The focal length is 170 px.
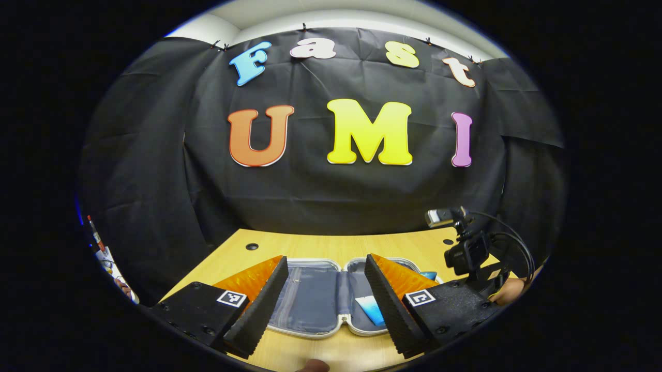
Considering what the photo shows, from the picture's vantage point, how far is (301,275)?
0.377 m

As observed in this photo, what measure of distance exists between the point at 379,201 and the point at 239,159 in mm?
624

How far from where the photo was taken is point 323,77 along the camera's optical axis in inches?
21.67

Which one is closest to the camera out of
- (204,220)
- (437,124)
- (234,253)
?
(234,253)

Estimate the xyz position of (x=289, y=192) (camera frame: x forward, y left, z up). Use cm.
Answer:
(65.0, 16.2, -1.7)

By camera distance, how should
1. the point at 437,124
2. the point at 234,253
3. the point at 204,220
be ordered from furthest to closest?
the point at 204,220 > the point at 437,124 > the point at 234,253

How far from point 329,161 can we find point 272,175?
237 mm

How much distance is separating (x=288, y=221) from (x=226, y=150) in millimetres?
466

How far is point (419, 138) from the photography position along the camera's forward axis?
57.6cm

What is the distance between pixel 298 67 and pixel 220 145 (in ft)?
1.776

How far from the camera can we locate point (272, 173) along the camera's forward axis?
63.5 centimetres

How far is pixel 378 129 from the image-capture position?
22.80 inches

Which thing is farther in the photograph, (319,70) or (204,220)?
(204,220)

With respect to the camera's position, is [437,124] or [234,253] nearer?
[234,253]

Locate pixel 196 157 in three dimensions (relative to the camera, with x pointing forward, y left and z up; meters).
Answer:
(0.574, 0.622, 0.170)

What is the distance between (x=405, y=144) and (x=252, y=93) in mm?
718

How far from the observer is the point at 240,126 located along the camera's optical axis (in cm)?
60.1

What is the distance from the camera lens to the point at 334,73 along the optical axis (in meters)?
0.544

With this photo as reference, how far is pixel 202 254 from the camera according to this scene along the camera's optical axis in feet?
1.993

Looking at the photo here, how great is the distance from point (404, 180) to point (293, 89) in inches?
24.84

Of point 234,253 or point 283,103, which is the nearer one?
point 234,253

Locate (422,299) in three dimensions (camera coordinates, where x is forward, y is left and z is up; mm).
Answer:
(58, -50, -67)

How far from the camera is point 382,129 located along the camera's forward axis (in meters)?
0.578
